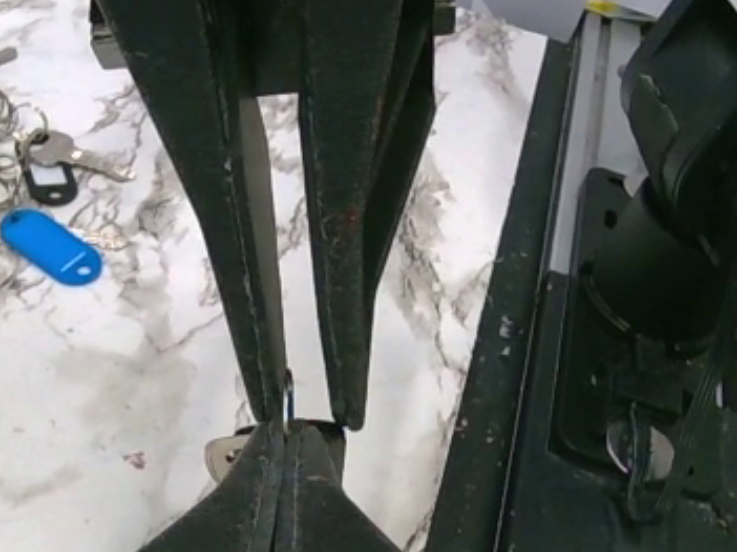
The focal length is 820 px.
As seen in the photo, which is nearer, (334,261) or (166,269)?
(334,261)

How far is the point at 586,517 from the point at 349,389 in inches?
8.11

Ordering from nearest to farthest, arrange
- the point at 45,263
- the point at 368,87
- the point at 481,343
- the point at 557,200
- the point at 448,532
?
1. the point at 368,87
2. the point at 448,532
3. the point at 45,263
4. the point at 481,343
5. the point at 557,200

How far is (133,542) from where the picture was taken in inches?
10.41

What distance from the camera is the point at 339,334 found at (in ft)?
0.464

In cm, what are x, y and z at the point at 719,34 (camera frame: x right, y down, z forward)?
(12.3, -8.4, 30.3)

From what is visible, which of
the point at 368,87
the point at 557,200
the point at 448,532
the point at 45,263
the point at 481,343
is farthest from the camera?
the point at 557,200

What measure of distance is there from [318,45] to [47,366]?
22.3cm

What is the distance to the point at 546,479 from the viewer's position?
32.5 cm

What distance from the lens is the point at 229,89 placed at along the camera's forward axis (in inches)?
5.23

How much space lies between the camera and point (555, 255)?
423 mm

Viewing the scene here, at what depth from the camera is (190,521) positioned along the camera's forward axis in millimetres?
96

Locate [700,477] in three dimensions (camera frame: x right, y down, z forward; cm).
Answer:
(13.6, 8.3, 33.8)

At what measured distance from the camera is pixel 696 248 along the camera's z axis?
0.340 meters

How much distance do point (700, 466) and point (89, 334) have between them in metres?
0.255

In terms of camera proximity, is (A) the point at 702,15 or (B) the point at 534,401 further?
(B) the point at 534,401

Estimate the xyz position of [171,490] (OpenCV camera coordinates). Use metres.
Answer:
(-0.070, 0.075, 0.281)

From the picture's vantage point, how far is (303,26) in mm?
124

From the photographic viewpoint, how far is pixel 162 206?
378 mm

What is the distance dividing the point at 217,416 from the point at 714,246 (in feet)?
0.655

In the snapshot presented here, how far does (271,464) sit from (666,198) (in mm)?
243

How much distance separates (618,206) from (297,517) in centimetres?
38.6

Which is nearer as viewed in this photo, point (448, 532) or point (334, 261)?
point (334, 261)
